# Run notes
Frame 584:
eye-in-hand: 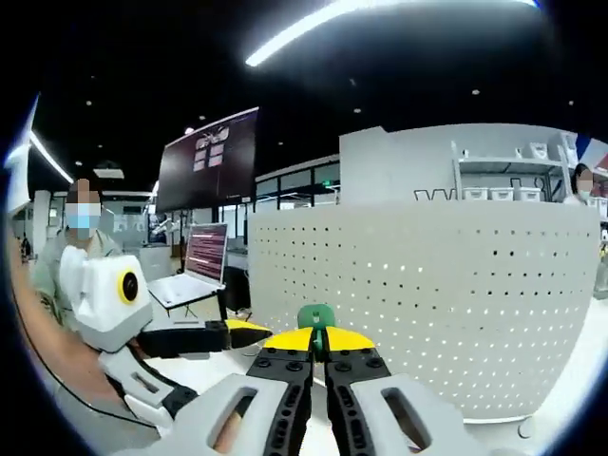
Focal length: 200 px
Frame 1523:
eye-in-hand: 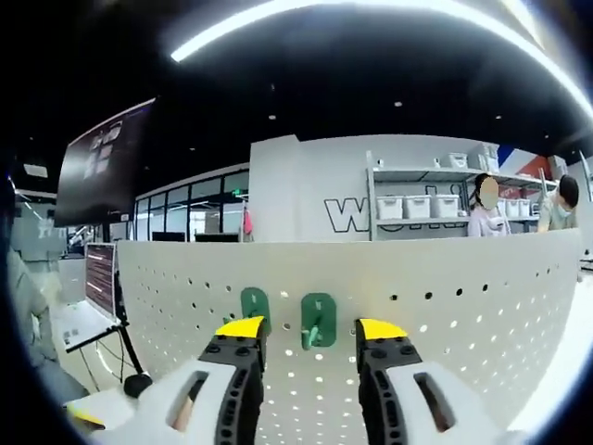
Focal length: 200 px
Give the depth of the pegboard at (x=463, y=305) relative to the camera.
Roughly 101 millimeters
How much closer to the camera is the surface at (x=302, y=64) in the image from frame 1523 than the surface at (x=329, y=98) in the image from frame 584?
709 millimeters
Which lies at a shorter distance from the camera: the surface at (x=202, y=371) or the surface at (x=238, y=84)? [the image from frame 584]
The surface at (x=202, y=371)
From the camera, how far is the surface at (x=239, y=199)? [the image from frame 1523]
Roughly 3648 millimeters
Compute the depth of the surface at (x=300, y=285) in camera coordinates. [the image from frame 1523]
Roughly 133 millimeters
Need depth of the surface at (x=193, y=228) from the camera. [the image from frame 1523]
Roughly 3897 millimeters
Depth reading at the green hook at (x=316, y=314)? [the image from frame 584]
Roughly 123 millimeters
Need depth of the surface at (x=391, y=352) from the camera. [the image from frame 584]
Roughly 257 millimeters
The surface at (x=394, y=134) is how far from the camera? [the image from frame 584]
Roughly 2544 millimeters
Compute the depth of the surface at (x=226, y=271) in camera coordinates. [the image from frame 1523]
Roughly 150 millimeters
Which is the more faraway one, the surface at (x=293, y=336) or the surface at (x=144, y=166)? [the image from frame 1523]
The surface at (x=144, y=166)
